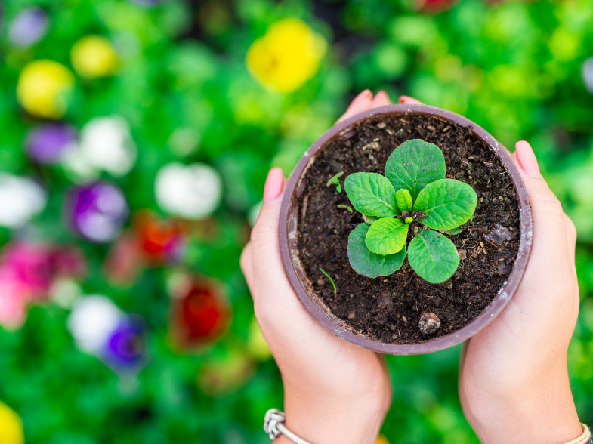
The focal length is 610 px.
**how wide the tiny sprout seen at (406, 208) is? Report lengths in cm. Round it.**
Around 6 cm.

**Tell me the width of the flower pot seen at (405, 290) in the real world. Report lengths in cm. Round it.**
Around 13 cm.

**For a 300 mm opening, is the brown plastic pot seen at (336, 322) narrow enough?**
Yep.

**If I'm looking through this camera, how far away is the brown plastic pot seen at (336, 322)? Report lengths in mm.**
Around 310 mm.

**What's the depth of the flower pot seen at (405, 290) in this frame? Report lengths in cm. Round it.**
Around 32 cm.

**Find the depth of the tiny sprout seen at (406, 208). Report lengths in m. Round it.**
Around 0.30 m.

